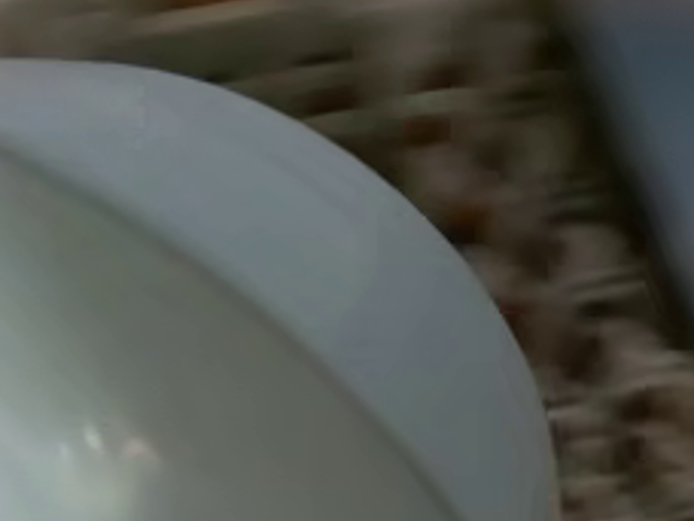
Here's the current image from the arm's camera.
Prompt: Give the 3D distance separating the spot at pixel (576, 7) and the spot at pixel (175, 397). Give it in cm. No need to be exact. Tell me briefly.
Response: Roughly 40 cm.

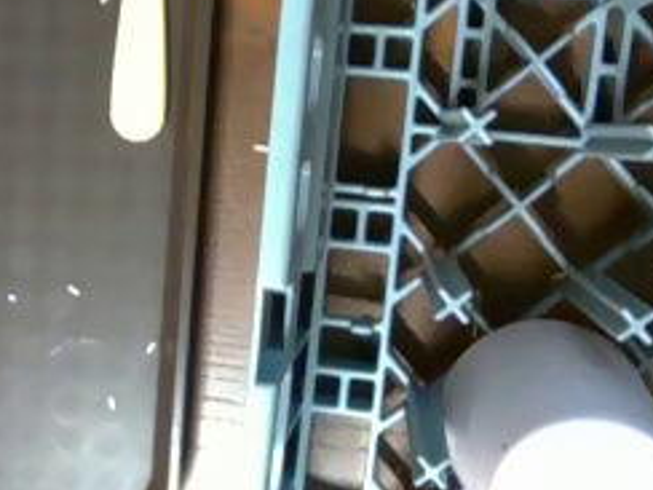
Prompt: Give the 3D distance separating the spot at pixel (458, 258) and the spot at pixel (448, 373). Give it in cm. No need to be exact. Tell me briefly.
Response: Roughly 4 cm.

